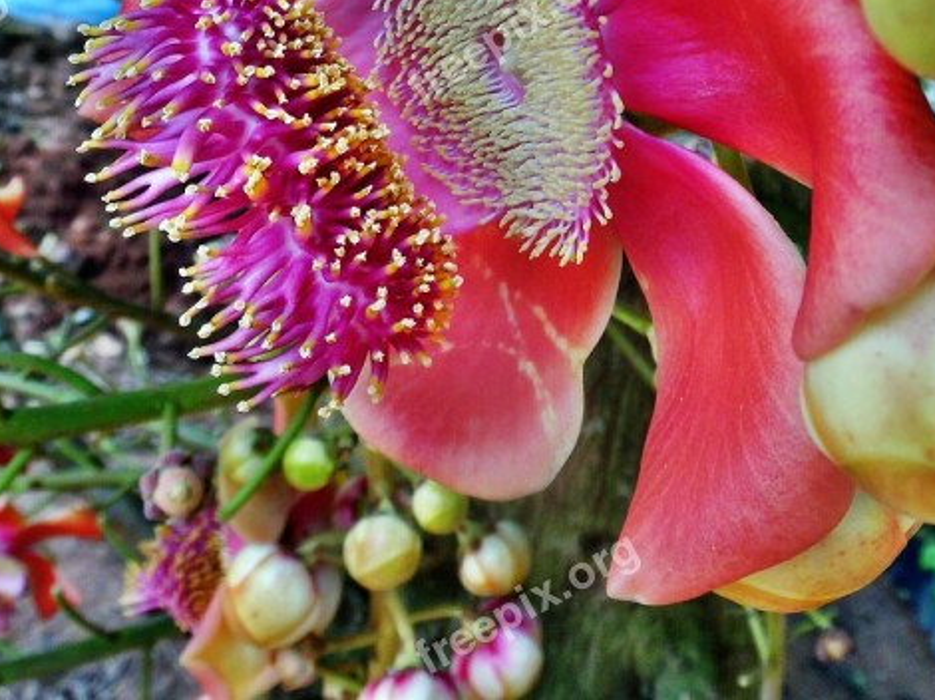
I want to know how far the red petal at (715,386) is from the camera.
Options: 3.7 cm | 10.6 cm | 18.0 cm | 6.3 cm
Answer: 18.0 cm
